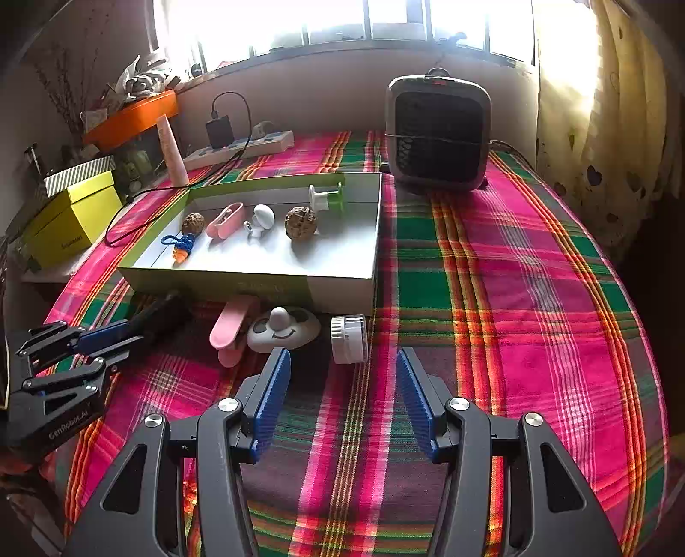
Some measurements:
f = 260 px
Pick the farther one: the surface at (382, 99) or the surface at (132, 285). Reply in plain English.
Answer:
I'd go with the surface at (382, 99).
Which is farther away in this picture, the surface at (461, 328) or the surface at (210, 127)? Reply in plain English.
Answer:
The more distant is the surface at (210, 127).
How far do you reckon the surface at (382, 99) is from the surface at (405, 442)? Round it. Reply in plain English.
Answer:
Looks like 60 centimetres.
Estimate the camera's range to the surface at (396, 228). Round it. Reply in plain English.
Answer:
Approximately 23 centimetres.
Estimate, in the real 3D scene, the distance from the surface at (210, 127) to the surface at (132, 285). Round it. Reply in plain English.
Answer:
~40 centimetres
